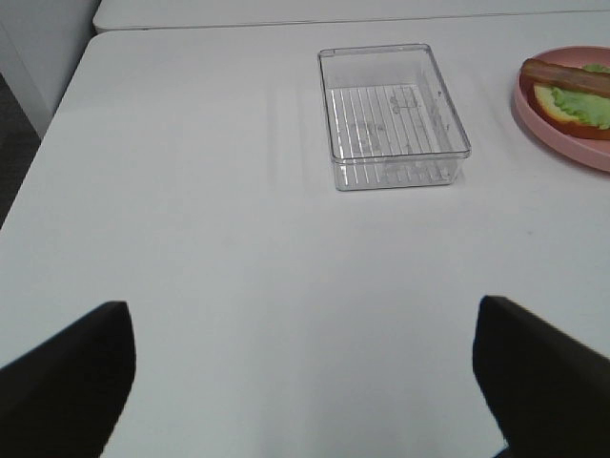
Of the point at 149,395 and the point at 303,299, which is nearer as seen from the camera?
the point at 149,395

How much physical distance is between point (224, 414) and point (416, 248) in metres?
0.215

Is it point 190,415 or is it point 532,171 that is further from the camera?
point 532,171

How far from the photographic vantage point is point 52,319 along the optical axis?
1.284 ft

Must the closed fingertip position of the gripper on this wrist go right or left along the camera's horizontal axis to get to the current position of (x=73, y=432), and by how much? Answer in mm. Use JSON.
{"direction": "left", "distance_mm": 44}

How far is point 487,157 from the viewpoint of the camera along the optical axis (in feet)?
1.665

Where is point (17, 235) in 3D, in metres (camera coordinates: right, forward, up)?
(-0.270, 0.450, -0.025)

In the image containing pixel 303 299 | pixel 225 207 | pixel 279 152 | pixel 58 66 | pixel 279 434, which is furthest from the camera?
pixel 58 66

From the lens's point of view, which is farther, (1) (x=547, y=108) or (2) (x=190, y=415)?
(1) (x=547, y=108)

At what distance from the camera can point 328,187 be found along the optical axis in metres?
0.483

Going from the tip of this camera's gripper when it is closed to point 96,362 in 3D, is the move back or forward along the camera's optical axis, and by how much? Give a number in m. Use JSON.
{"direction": "back", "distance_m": 0.021}

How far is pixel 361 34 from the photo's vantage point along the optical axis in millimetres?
671

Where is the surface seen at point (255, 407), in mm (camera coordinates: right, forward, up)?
(-34, 342, -144)

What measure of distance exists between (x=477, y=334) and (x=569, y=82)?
51.7 cm

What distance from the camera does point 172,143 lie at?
0.529 metres

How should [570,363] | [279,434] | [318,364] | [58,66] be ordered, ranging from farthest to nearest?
[58,66] > [318,364] > [279,434] > [570,363]

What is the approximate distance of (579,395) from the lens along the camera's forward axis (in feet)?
0.265

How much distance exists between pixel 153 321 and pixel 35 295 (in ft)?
0.359

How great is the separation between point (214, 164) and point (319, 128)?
5.04 inches

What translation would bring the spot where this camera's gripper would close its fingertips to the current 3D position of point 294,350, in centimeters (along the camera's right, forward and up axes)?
(-0.7, 24.8, -8.0)

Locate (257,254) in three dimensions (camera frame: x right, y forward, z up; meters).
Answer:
(-0.042, 0.430, -0.042)

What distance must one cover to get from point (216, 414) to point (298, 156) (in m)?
0.275

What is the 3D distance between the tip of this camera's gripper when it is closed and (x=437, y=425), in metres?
0.260

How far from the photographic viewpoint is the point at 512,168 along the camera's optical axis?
19.54 inches

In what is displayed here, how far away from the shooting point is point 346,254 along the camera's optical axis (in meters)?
0.429

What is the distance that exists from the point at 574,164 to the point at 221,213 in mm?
369

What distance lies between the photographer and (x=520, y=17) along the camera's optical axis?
69.2cm
